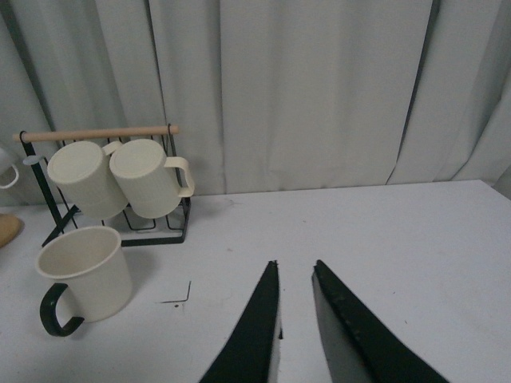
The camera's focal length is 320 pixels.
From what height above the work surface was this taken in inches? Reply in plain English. It's 13.1 inches up.
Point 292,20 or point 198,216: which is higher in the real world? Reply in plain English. Point 292,20 is higher.
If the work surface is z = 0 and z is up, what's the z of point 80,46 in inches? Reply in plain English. Its height is 11.6 inches.
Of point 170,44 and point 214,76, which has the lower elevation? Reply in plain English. Point 214,76 is lower.
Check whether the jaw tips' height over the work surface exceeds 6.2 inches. yes
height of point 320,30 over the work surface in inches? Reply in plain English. Its height is 12.0 inches.
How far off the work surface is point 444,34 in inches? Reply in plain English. Its height is 11.7 inches.
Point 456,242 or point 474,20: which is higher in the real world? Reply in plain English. Point 474,20 is higher.
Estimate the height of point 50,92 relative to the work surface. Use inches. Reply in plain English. It's 8.9 inches up.
